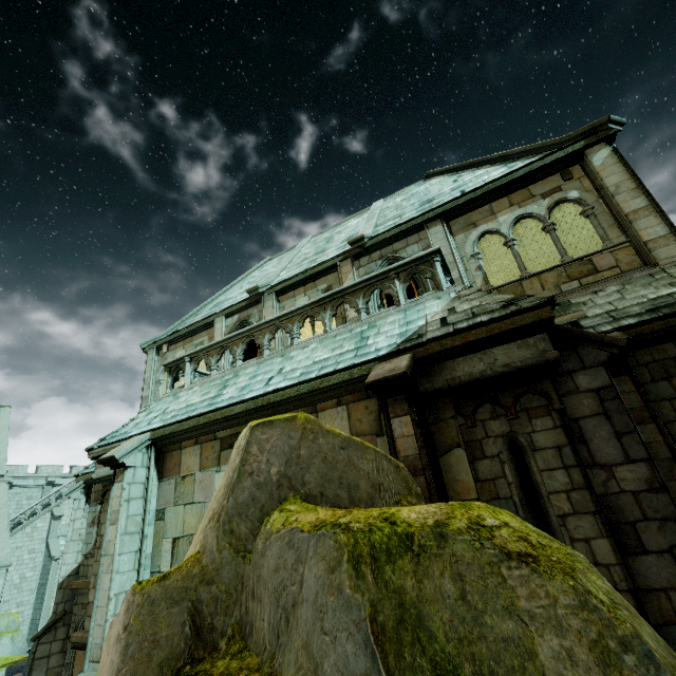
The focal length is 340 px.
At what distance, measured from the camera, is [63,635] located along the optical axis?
1107cm

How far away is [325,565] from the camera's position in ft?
7.75

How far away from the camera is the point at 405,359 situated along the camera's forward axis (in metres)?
5.61

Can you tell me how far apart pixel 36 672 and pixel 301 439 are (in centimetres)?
1433

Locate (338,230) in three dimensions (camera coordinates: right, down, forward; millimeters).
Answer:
(26, -5283, 16656)

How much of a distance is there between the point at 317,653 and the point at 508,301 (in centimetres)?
514

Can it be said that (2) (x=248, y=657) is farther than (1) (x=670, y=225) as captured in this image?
No

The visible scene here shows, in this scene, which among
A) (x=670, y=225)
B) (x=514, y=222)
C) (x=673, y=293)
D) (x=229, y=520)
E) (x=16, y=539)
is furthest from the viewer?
(x=16, y=539)

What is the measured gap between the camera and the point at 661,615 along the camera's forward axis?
158 inches

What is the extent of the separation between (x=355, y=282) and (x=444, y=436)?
14.2ft

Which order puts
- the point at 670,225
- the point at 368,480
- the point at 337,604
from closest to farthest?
the point at 337,604
the point at 368,480
the point at 670,225

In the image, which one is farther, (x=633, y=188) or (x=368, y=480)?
(x=633, y=188)

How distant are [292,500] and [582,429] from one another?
432 cm

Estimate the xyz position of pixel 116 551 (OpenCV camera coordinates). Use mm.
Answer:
(-4665, 4509, 7125)

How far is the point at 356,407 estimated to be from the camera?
6363mm

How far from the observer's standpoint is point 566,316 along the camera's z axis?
7391 mm

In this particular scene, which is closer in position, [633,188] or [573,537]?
[573,537]

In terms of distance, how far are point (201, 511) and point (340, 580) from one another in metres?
6.34

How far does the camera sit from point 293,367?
7676 mm

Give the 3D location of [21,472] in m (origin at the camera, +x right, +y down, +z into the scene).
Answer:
(-32.11, 13.67, 34.31)

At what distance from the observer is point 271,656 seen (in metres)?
2.55

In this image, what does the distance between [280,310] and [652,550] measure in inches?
438

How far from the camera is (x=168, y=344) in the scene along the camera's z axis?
15.5 m
